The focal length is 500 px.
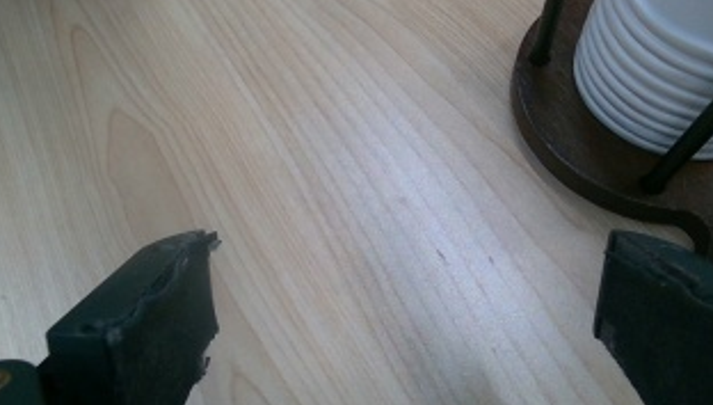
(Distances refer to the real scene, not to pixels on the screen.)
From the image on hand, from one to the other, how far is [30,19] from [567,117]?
9.88 inches

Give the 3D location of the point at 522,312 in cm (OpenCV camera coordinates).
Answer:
(5.5, 3.7, 16.3)

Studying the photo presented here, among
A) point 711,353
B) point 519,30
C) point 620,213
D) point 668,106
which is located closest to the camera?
point 711,353

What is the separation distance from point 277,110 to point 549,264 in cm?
12.2

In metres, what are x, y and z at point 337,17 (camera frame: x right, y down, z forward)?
(-0.009, -0.084, 0.231)

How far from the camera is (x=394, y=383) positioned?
15.6 cm

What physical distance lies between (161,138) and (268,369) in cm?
10.7

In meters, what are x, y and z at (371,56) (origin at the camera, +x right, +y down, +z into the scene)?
(0.007, -0.063, 0.219)

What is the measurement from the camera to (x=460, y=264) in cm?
17.3

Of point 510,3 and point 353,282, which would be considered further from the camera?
point 510,3

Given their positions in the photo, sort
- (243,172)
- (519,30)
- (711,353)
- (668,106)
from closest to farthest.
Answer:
(711,353) → (668,106) → (243,172) → (519,30)

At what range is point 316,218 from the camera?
18.5 cm

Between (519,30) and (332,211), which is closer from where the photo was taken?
(332,211)

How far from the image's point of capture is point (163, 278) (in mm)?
79

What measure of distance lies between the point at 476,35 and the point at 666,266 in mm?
164

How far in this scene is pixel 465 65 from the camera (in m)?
0.213

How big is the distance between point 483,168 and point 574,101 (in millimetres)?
41

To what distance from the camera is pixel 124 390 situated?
0.065 m

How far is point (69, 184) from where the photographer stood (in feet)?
0.662

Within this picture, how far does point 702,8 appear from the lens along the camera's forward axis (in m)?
0.130

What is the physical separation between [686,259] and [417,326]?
3.79 inches

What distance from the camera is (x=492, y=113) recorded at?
0.658ft

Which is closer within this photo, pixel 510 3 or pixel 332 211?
pixel 332 211
